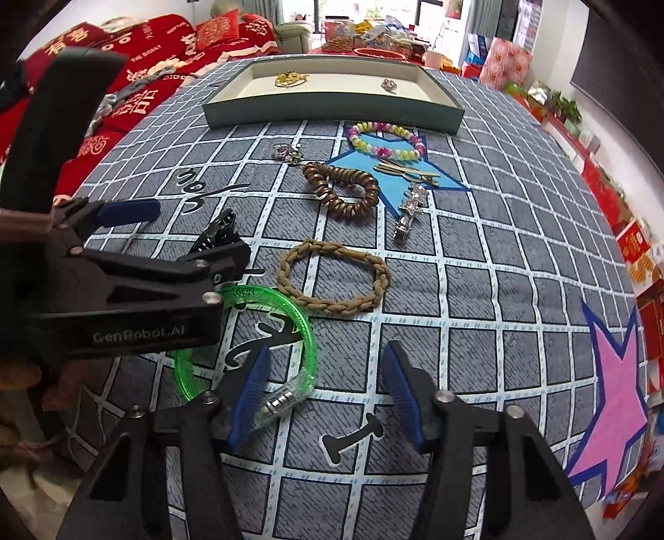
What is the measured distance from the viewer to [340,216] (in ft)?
0.546

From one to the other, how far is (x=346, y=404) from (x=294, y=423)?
2.7 centimetres

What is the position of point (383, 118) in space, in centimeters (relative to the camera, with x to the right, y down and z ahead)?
(6.2, -17.5, 22.4)

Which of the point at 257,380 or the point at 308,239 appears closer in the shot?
the point at 257,380

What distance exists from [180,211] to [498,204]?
10.40 inches

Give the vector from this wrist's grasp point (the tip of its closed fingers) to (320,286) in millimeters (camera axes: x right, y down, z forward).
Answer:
(-4, -35, 12)

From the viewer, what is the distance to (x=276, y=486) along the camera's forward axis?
9.3 cm

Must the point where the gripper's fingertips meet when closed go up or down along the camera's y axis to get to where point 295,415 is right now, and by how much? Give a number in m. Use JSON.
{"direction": "down", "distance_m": 0.027}

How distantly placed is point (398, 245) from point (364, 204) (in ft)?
0.111

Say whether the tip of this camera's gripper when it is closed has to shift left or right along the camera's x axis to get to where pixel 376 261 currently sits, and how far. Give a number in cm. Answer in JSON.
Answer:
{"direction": "right", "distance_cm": 2.7}

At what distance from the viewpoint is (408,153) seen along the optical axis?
190 millimetres

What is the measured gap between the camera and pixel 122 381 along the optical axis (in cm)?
11.2

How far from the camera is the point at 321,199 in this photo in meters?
0.173

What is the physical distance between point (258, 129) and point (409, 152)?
15.4cm

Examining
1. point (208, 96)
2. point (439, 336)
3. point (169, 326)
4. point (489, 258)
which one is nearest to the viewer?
point (169, 326)

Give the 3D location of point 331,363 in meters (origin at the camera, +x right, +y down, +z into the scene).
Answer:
(0.003, 0.039, 0.122)

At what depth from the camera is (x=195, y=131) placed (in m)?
0.238

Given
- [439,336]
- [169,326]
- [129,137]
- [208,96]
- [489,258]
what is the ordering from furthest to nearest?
1. [208,96]
2. [129,137]
3. [489,258]
4. [439,336]
5. [169,326]

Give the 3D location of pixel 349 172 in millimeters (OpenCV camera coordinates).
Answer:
(17, -79, 168)

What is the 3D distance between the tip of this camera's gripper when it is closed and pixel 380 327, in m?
0.031

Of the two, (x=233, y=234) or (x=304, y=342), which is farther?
(x=233, y=234)

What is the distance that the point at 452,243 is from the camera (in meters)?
0.156

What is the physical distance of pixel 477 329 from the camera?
12.8 centimetres

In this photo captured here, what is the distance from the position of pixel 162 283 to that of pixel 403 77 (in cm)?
46.3

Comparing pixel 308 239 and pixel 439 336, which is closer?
pixel 439 336

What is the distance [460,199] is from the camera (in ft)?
0.579

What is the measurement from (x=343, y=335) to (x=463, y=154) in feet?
0.728
